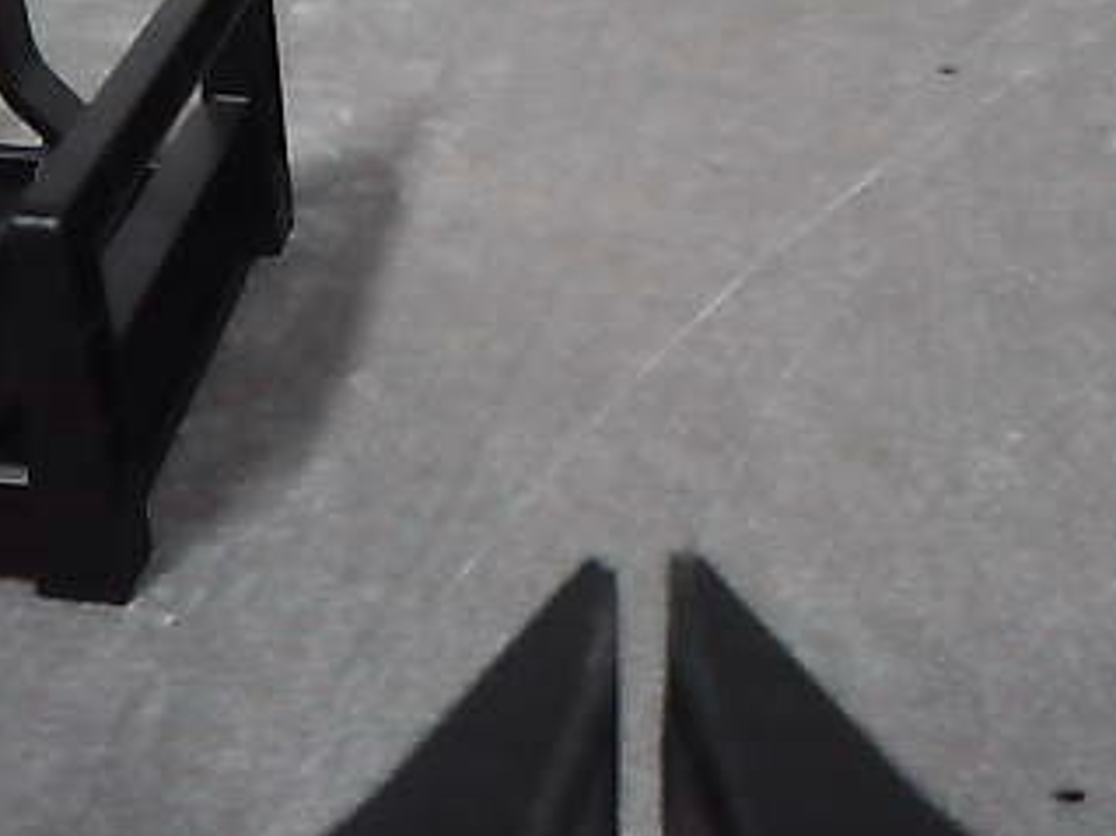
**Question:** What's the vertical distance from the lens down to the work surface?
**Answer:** 0.211 m.

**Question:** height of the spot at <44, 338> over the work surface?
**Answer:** 0.056 m.

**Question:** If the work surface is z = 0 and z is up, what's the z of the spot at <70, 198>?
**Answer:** 0.078 m.

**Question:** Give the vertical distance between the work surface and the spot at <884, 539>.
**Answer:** 0.000 m.

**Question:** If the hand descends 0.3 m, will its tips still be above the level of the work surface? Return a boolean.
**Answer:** False.

